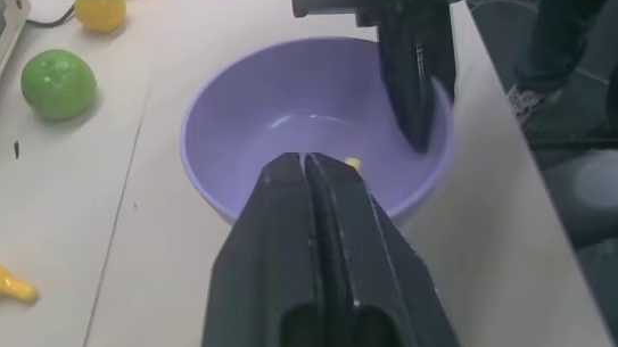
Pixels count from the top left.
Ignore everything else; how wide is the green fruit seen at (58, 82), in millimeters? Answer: roughly 68 millimeters
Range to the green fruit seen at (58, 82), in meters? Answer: It's about 0.422 meters away.
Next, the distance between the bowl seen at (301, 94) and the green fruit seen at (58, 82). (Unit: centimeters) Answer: Somewhere around 27.1 centimeters.
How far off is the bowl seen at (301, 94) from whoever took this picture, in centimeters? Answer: Roughly 26.3 centimeters.
